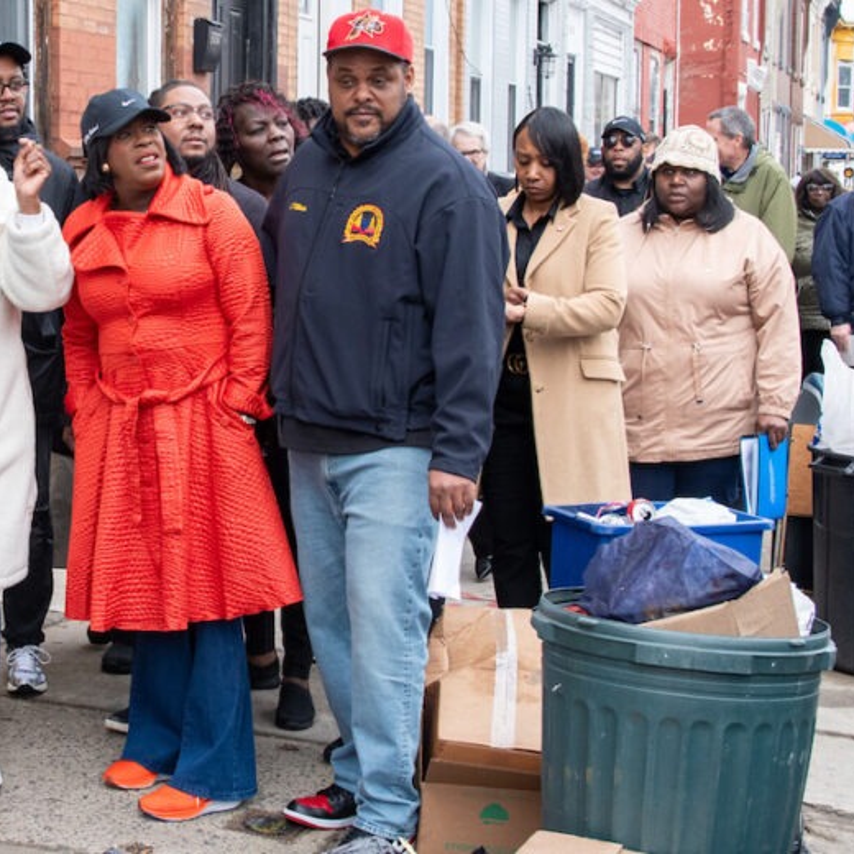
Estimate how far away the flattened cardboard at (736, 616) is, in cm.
375.2
